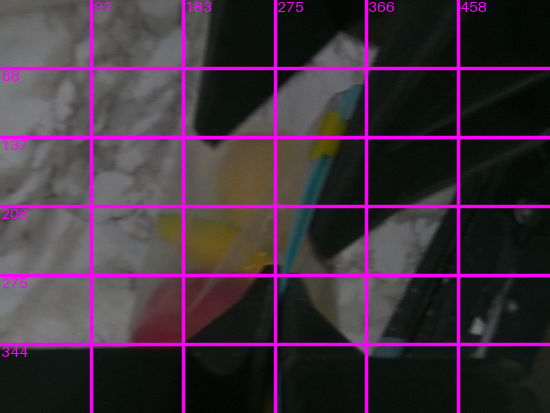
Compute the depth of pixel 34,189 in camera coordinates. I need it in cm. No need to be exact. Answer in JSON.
{"estimate_cm": 33}
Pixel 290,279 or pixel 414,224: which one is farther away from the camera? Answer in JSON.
{"estimate": "pixel 414,224"}
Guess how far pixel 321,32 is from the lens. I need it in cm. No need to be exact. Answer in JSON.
{"estimate_cm": 18}
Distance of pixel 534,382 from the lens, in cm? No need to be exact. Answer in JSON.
{"estimate_cm": 38}
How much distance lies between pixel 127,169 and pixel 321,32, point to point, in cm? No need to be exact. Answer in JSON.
{"estimate_cm": 22}
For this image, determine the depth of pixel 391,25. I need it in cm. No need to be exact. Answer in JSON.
{"estimate_cm": 10}
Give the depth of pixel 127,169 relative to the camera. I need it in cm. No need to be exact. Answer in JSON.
{"estimate_cm": 35}
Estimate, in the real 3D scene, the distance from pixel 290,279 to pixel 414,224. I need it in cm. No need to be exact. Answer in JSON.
{"estimate_cm": 29}
